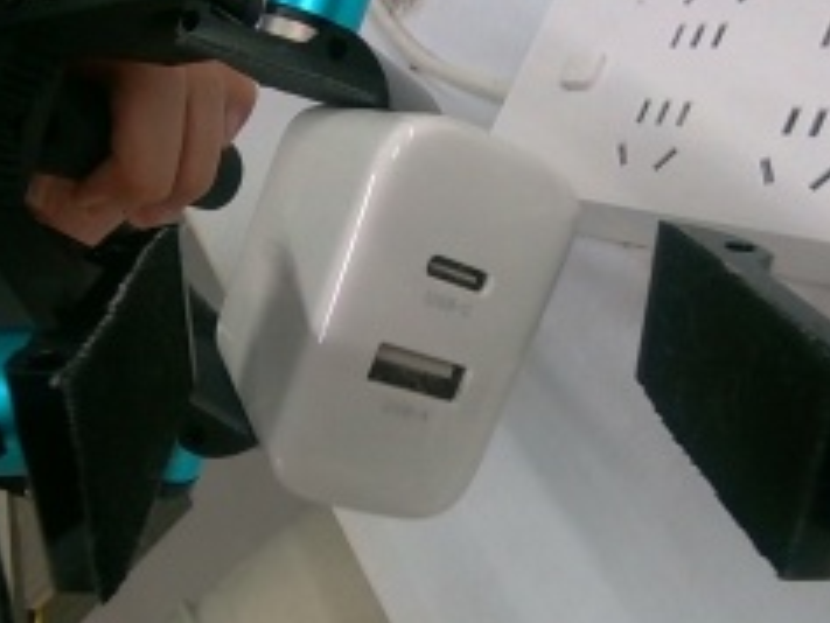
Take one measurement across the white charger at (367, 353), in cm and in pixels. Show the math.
Real span ≈ 6.8 cm
Opposite edges: (317, 497), (450, 121)
Span in pixels = √((450 - 317)² + (497 - 121)²) = 399 px
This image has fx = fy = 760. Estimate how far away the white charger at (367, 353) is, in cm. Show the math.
Distance = focal length × real span / span in pixels = 760 × 6.8 / 399 = 13.0 cm
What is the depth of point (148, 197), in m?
0.197
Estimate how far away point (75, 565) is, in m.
0.079
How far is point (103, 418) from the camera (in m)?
0.081
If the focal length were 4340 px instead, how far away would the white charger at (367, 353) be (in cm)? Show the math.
Distance = focal length × real span / span in pixels = 4340 × 6.8 / 399 = 74.0 cm
